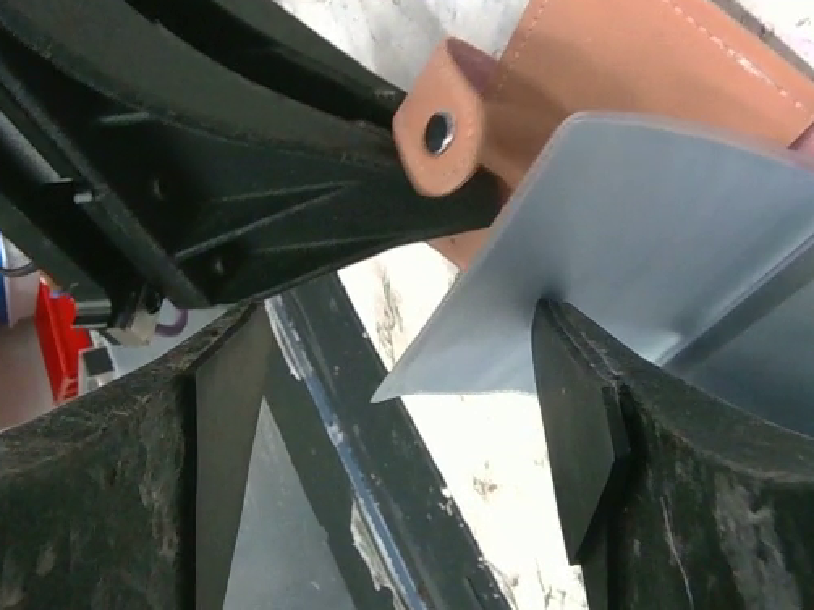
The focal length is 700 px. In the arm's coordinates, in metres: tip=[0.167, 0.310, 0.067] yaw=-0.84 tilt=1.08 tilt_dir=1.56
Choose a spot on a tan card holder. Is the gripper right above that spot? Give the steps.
Tan card holder: pixel (627, 44)
Where the gripper would land: (581, 265)
Offset right in the picture ≈ 0.028 m
Offset up in the picture ≈ 0.055 m
Picture right, in the arm's axes = (cos(yaw), sin(yaw)) = (cos(-0.84), sin(-0.84)) = (0.667, -0.745)
Picture up, in the arm's axes = (-sin(yaw), cos(yaw)) = (0.745, 0.667)
Move = offset right × picture right + offset up × picture up = 0.028 × (0.667, -0.745) + 0.055 × (0.745, 0.667) = (0.060, 0.016) m
New position = tip + move = (0.167, 0.310) + (0.060, 0.016) = (0.227, 0.326) m
Length of the move = √(0.060² + 0.016²) = 0.062 m
Lined up (within 0.02 m)? 0.062 ≥ 0.02, so no
